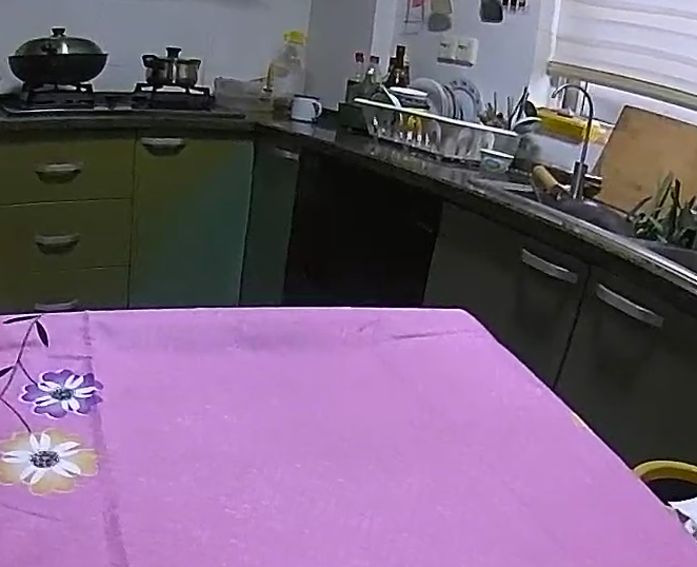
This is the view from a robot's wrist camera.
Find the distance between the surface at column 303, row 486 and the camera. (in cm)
Estimated at 40.7 cm.

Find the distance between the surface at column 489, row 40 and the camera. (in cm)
Estimated at 194.8 cm.

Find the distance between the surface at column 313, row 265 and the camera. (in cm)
Estimated at 182.5 cm.

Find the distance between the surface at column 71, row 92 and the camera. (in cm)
Estimated at 188.5 cm.

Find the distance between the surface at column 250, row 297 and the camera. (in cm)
Estimated at 213.5 cm.

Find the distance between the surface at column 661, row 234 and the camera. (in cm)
Estimated at 132.7 cm.

